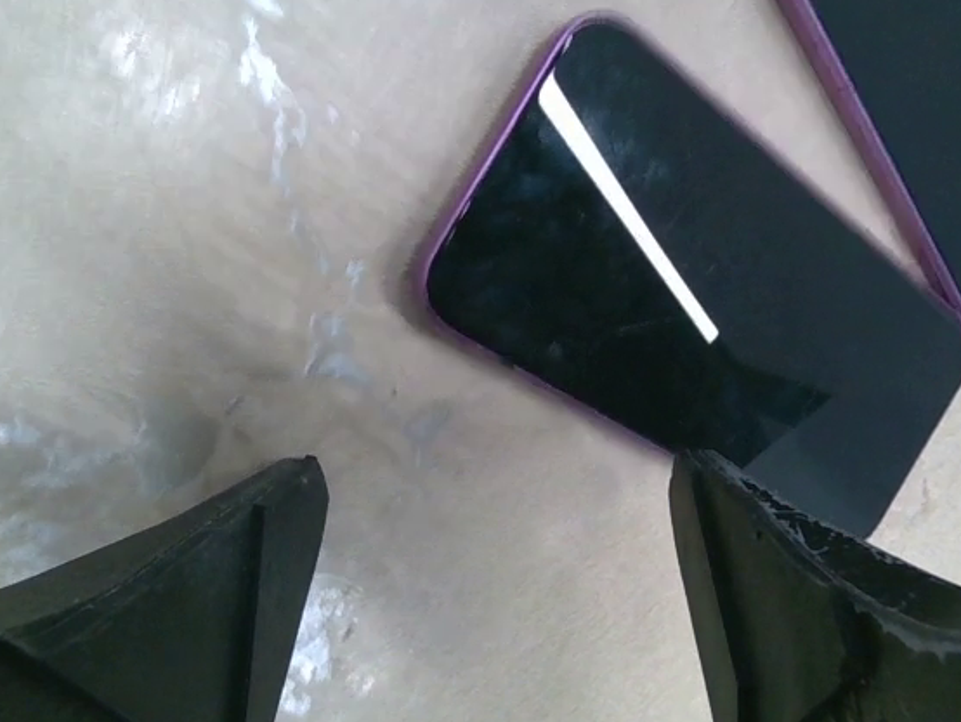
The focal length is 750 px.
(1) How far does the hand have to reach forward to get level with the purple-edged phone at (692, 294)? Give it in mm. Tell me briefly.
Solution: It's 39 millimetres.
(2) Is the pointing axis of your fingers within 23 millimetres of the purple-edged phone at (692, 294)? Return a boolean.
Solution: False
